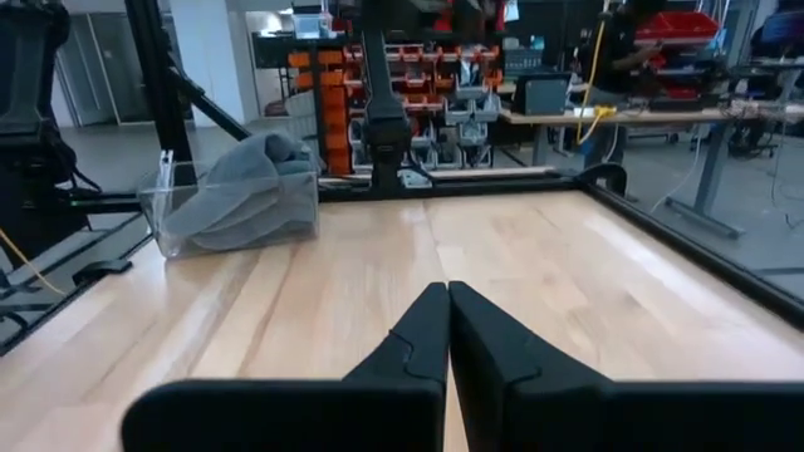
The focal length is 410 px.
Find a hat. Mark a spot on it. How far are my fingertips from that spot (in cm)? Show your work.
Where the fingertips would meet: pixel (444, 295), depth ~ 10.9 cm
Hat: pixel (245, 176), depth ~ 52.7 cm
Ahead = object depth - fingertip depth = 52.7 - 10.9 = 41.8 cm
Right of the fingertips ~ -21.8 cm
Down from the fingertips ~ -8.3 cm
Total distance = sqrt(ahead**2 + right**2 + down**2) = sqrt(41.8**2 + (-21.8)**2 + (-8.3)**2) = 47.9 cm
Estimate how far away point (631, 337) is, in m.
0.364
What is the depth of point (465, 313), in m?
0.083
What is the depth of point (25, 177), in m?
0.716
